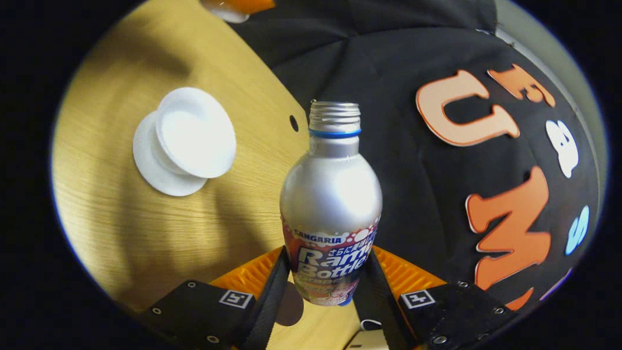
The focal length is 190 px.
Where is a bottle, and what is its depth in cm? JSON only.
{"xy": [331, 195], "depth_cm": 9.2}
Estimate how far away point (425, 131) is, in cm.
46.4
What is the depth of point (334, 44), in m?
0.511
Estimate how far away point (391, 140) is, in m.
0.505
